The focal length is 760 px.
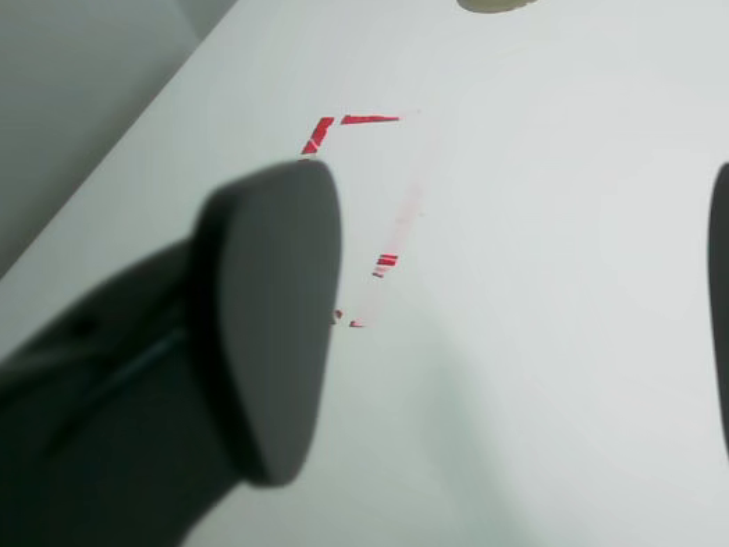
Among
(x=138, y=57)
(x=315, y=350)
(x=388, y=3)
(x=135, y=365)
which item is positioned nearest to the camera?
(x=135, y=365)

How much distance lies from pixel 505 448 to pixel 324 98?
298 mm

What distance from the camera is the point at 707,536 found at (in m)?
0.226

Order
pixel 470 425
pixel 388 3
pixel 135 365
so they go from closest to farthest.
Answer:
pixel 135 365
pixel 470 425
pixel 388 3

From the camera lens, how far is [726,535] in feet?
0.735

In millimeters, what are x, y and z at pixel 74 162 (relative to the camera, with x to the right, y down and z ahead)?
(-241, -97, 727)

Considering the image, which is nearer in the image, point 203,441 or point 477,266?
point 203,441

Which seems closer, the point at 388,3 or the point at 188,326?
the point at 188,326

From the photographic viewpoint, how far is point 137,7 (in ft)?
2.626

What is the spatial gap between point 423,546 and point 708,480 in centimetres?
10.1

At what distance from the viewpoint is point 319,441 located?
0.315m

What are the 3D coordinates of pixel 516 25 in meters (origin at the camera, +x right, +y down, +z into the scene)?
(0.102, -0.166, 0.494)

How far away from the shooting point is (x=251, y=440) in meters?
0.096

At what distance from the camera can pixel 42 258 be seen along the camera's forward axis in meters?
0.481

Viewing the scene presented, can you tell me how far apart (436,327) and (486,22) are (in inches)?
10.57

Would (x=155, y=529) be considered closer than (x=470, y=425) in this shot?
Yes

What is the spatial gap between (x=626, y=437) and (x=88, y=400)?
0.223 metres

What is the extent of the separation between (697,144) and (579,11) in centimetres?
16.9

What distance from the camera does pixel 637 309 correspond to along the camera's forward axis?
0.298 m

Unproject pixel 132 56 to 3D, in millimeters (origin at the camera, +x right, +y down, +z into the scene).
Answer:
(-213, -209, 790)

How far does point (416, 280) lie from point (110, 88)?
1.671 feet

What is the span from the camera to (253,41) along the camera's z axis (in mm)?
596

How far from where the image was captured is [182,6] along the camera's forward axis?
858 millimetres
